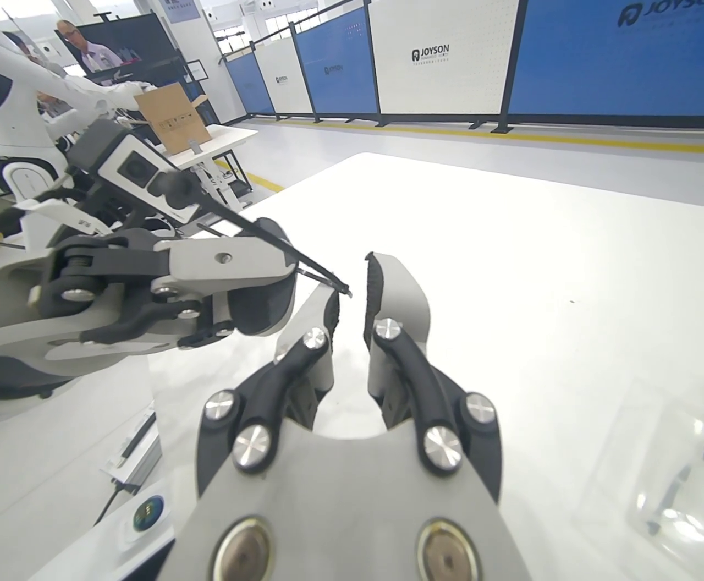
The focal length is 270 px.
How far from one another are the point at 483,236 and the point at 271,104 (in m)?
4.93

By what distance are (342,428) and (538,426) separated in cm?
14.4

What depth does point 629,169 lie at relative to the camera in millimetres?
1375

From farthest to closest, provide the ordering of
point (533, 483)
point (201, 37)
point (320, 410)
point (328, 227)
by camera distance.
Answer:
point (201, 37), point (328, 227), point (320, 410), point (533, 483)

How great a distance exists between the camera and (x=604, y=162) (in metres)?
1.47

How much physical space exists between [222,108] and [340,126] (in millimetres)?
2681

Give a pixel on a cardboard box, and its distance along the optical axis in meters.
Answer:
[172, 119], 1.231 meters

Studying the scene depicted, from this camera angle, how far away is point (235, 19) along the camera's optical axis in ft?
12.21

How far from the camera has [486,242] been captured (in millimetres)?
317

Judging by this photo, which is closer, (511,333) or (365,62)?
(511,333)

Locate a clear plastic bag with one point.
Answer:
(660, 489)

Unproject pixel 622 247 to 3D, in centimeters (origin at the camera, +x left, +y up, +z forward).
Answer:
(-28.8, 3.2, 26.8)

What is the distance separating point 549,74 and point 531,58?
16.3cm

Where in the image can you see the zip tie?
(265,231)

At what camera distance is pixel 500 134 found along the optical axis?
2018mm

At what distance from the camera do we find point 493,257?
299mm

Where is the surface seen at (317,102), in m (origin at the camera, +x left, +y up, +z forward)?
(0.541, 2.452, 3.468)

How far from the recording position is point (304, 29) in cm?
294.2

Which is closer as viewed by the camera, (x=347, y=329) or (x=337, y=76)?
(x=347, y=329)

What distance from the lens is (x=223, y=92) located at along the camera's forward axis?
419.6 centimetres
